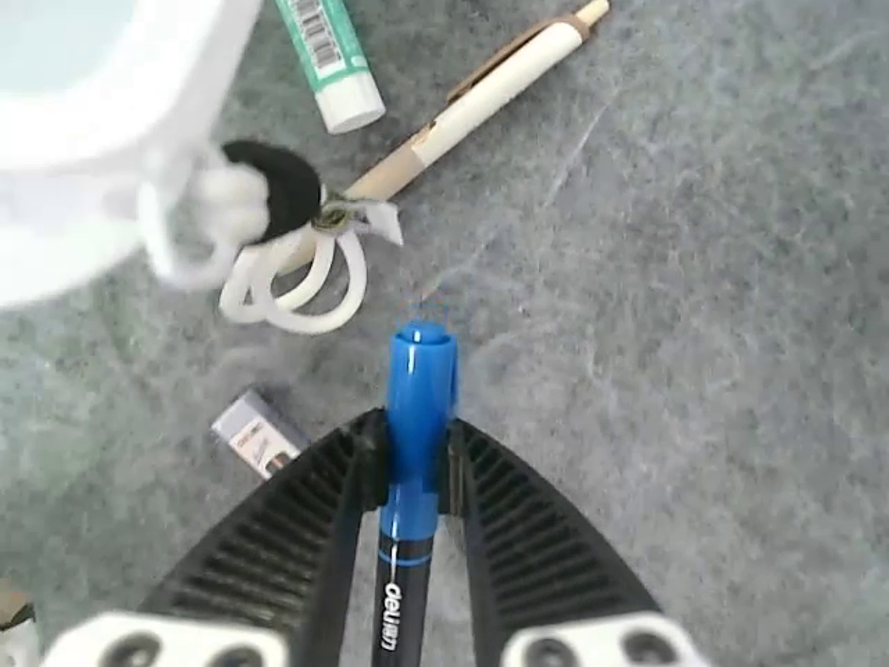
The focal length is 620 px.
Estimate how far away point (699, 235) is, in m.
0.22
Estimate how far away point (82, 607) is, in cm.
25.6
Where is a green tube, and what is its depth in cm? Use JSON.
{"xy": [325, 57], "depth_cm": 19.7}
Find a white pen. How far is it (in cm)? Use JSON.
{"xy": [481, 103], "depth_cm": 20.2}
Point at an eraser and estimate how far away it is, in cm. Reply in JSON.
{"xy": [259, 431], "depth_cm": 22.4}
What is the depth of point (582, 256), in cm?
22.1
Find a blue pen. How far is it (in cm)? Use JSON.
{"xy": [420, 370], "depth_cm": 12.7}
